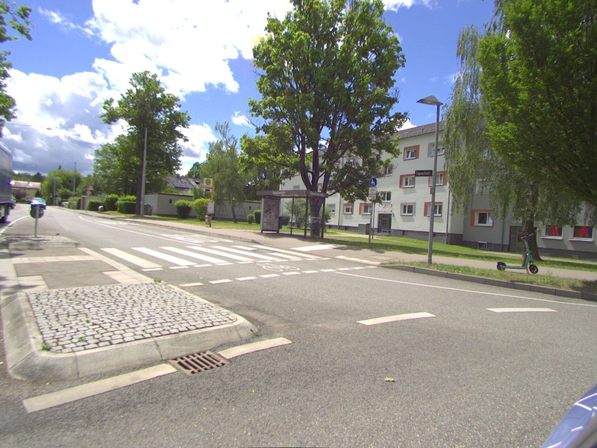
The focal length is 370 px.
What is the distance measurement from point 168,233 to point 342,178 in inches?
481

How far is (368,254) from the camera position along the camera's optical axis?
1418cm

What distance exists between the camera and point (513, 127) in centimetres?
986

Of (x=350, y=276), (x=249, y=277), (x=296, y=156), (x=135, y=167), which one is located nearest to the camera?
(x=249, y=277)

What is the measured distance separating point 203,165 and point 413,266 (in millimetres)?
43046

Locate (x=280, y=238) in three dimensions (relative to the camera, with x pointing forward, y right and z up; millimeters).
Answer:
(18049, -892, -677)

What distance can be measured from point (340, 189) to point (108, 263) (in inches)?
723

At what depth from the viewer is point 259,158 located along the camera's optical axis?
23813mm

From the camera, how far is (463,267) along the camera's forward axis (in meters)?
11.0

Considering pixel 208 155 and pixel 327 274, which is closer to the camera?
pixel 327 274

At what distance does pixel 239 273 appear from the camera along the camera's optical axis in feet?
28.8

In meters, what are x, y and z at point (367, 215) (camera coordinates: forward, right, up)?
(42.87, 7.90, 0.93)

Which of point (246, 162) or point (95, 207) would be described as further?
point (95, 207)

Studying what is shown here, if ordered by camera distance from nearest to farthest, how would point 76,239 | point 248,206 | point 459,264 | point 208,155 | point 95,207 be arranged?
1. point 459,264
2. point 76,239
3. point 208,155
4. point 248,206
5. point 95,207

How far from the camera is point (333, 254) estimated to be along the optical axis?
1387cm

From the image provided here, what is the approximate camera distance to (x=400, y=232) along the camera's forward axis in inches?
1514

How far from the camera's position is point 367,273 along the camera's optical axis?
392 inches

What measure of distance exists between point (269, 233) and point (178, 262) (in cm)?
1110

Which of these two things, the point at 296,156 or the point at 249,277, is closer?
the point at 249,277

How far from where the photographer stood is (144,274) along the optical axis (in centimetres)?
802

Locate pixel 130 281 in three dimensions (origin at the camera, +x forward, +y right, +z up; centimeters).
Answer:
(729, -335, -110)

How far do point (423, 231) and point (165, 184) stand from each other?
43.4 meters

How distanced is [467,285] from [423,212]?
2830 cm
